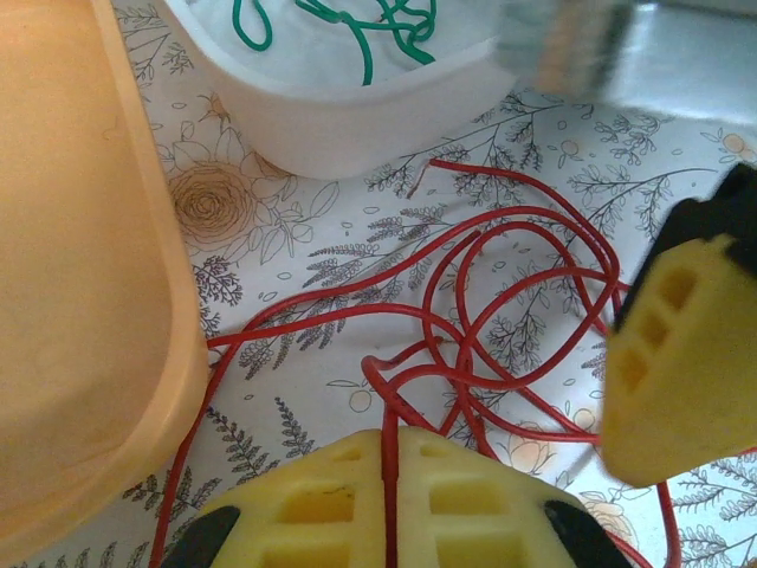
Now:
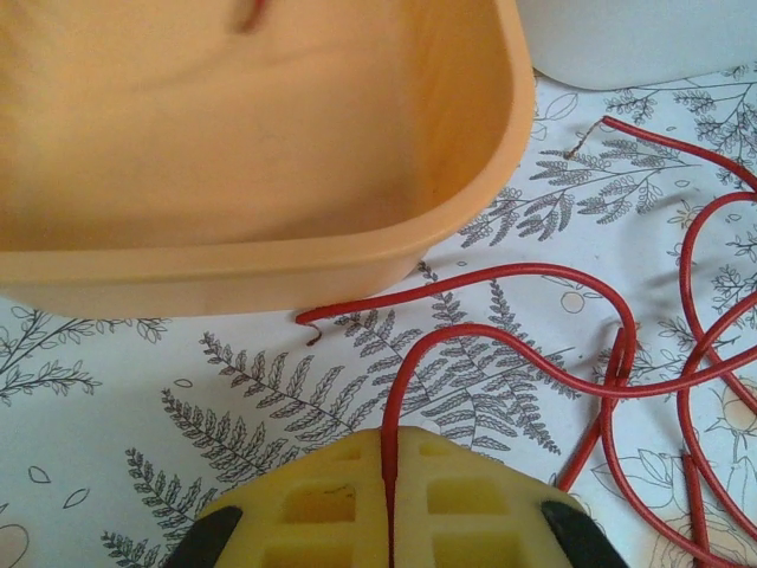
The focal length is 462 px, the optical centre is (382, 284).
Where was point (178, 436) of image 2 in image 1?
out of view
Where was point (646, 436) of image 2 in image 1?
hidden
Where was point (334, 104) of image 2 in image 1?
[91, 271]
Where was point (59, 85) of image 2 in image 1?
out of view
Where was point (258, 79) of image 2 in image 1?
[6, 266]
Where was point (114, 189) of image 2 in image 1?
out of view
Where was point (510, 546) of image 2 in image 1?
on the gripper
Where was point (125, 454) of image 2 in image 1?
out of view
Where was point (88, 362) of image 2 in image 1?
out of view
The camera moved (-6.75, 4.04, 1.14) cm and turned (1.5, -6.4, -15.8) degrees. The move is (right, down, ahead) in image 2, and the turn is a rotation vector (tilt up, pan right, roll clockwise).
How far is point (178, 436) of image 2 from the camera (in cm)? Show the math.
Same point in image 1: out of view, so can't triangulate
Depth by eye ~ 13.1 cm
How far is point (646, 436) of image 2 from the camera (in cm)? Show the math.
Same point in image 1: hidden, so can't triangulate
Depth by eye ~ 14.6 cm
